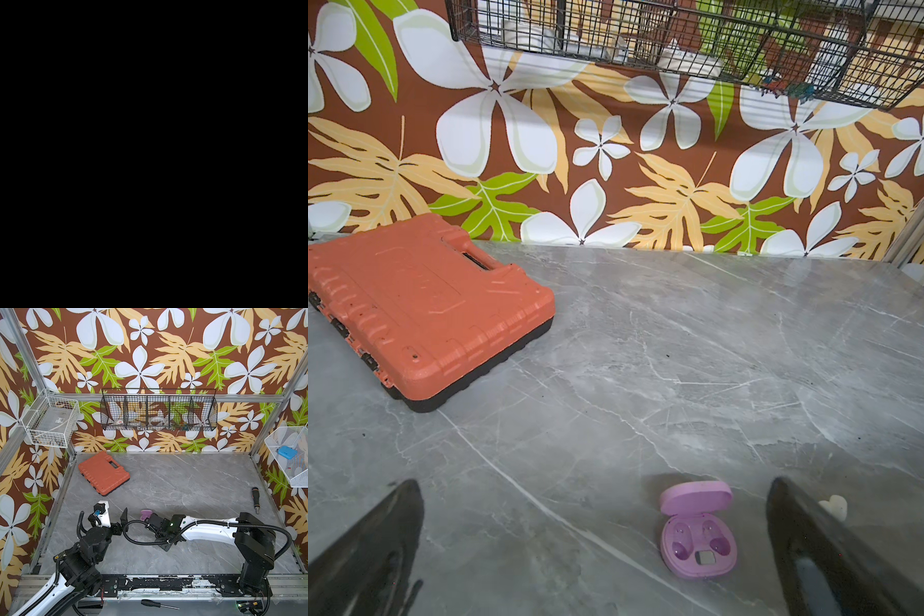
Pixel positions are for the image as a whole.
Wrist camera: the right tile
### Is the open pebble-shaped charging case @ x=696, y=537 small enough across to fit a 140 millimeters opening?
Yes.

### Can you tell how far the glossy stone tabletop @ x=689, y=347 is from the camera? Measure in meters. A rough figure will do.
0.46 meters.

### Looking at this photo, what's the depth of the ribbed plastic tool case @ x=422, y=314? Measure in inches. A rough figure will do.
14 inches.

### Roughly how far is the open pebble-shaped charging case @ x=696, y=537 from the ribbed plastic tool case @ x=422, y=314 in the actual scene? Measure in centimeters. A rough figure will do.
32 centimeters.

